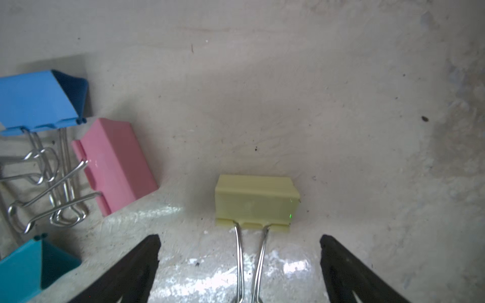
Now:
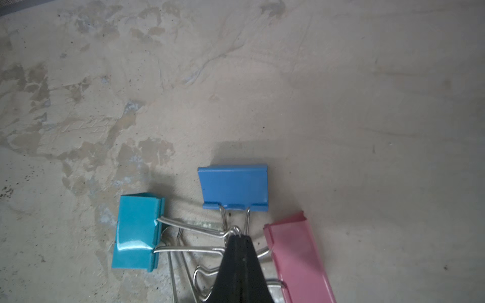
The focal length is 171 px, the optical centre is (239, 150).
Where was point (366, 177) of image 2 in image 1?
[187, 77]
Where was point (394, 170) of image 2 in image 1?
[211, 66]
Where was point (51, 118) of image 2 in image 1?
out of view
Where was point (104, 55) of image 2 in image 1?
out of view
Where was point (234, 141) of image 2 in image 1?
[46, 59]
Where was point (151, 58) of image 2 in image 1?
out of view
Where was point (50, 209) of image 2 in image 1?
out of view
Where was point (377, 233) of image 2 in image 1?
[199, 130]
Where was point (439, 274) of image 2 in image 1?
[250, 156]
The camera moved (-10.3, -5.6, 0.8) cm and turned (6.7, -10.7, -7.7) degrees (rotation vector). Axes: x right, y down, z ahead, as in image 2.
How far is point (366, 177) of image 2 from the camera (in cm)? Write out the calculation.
Same point in image 1: (187, 77)
Lens distortion: small, but non-square pixels can throw off triangulation
Depth by eye ≈ 12.7 cm
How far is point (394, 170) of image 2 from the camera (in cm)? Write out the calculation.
Same point in image 1: (211, 66)
Lens distortion: small, but non-square pixels can throw off triangulation
Depth by eye ≈ 12.4 cm
